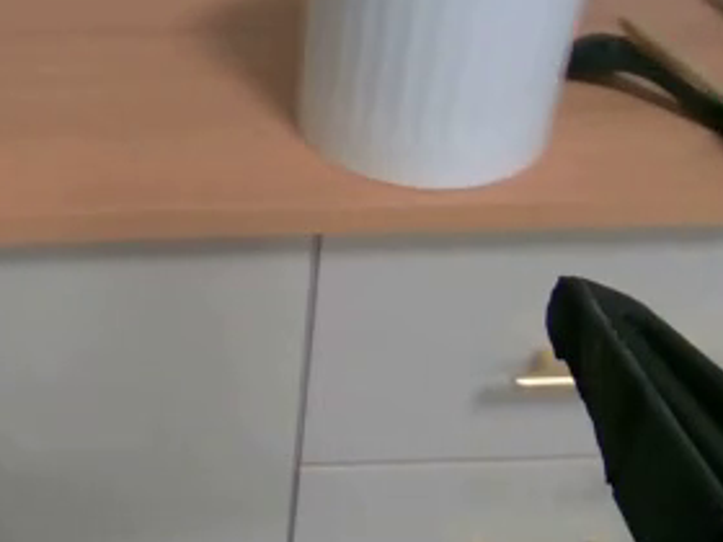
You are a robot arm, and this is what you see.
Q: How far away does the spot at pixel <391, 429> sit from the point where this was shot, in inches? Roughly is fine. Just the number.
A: 23
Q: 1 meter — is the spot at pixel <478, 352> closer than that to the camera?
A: yes
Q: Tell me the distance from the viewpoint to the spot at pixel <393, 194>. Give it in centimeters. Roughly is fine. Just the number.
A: 47
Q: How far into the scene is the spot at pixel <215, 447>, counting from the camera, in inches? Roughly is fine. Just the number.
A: 23
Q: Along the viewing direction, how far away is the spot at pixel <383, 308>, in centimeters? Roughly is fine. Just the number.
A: 52
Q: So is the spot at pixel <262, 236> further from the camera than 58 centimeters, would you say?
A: no
